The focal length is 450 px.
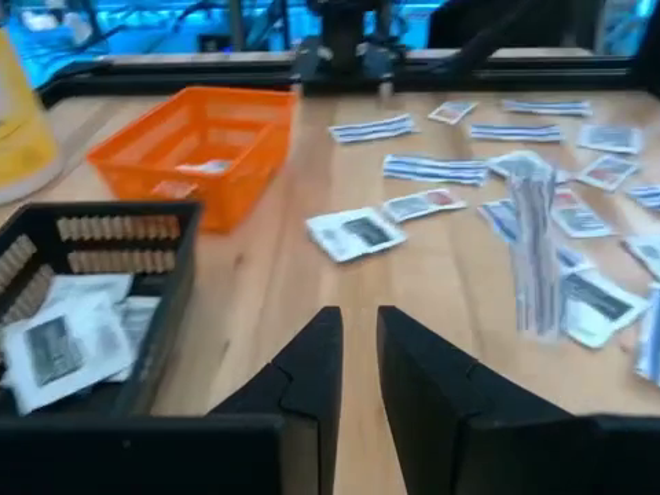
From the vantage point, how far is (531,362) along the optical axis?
235 mm

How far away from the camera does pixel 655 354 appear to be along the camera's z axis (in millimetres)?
235

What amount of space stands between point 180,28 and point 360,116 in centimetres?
350.6

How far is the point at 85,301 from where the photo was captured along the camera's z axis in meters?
0.25

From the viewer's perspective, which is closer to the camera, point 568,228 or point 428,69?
point 568,228

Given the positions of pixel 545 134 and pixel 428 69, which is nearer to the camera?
pixel 545 134

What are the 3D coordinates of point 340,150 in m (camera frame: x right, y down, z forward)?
(0.010, -0.094, 0.433)

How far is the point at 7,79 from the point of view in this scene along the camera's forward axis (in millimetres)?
337

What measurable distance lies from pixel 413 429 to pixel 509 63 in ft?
1.95

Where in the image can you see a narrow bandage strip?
(535, 248)

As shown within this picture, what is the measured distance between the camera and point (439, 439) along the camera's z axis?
0.07 meters

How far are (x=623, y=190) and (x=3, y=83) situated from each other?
49.8cm

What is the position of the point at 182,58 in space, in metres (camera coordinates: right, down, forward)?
(-0.220, -0.282, 0.657)

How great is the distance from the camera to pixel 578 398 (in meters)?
0.22

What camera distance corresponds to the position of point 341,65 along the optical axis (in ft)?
1.80

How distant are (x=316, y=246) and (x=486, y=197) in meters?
0.15

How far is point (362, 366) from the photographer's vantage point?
235 mm

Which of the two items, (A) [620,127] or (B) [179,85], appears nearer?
(A) [620,127]
